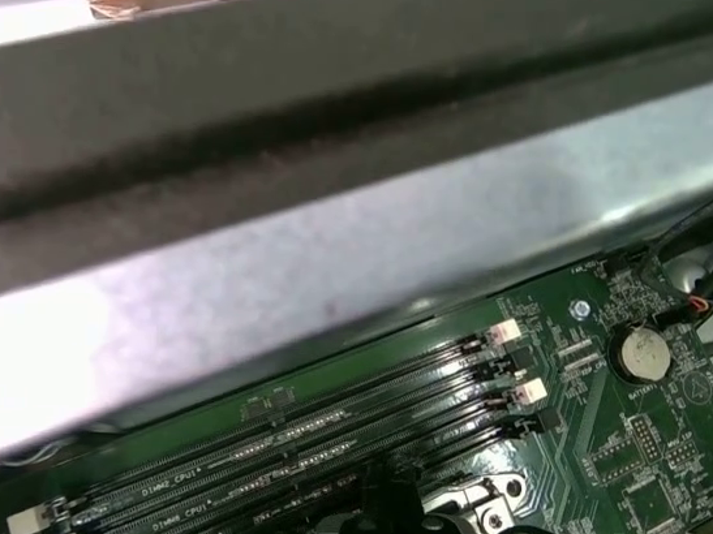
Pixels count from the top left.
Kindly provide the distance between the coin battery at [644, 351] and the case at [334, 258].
The distance is about 0.197 metres.
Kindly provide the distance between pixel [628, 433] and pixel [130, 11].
The distance is about 0.258 metres.
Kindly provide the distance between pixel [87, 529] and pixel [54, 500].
The distance is about 0.014 metres.
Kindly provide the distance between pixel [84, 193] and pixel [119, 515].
The distance is about 0.158 metres.
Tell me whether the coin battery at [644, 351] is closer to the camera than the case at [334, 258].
nope
